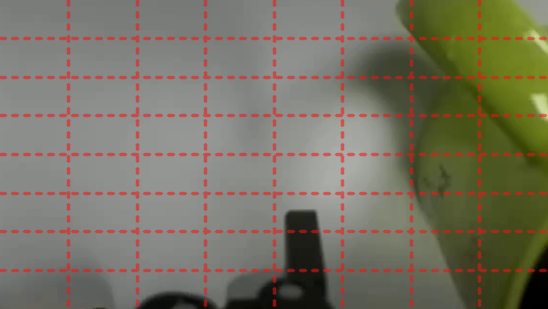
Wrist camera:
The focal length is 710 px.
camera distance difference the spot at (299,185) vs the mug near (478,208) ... 73 mm
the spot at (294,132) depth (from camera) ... 220 mm
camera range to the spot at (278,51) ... 211 mm
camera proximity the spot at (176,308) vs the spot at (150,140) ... The spot at (176,308)
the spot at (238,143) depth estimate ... 221 mm
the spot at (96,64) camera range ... 213 mm
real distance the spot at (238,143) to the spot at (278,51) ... 31 mm
